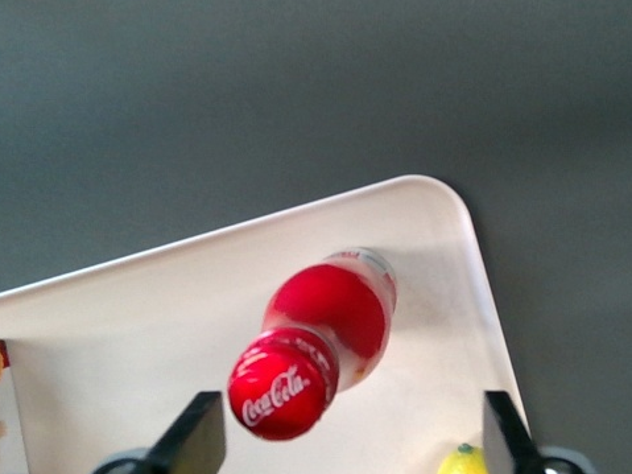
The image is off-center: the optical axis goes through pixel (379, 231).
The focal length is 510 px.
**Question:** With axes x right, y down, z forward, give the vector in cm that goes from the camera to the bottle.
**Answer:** (-1.8, 3.4, 16.1)

